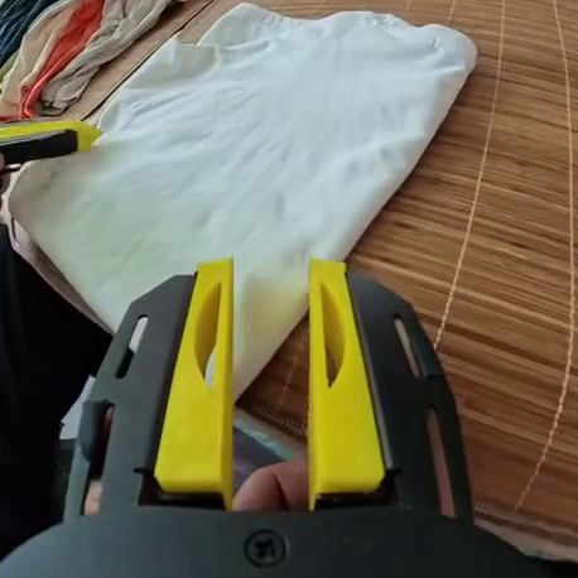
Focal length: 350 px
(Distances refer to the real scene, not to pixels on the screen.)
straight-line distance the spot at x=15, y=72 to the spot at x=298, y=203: 29.2 in
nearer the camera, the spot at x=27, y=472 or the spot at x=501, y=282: The spot at x=501, y=282
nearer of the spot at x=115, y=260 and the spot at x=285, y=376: The spot at x=285, y=376
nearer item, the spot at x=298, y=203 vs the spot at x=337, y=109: The spot at x=298, y=203
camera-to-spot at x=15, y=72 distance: 20.0 in
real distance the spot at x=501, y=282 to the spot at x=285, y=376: 5.7 in
